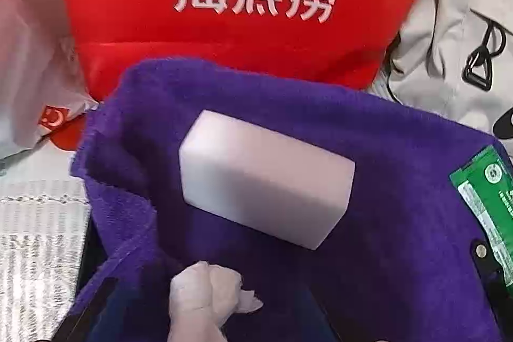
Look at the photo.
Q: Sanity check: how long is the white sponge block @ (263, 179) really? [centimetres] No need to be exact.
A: 8 centimetres.
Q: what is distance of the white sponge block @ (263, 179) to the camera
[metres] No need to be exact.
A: 0.15 metres.
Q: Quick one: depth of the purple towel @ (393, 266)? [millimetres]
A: 182 millimetres.
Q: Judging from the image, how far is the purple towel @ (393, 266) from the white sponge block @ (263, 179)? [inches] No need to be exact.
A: 4 inches.
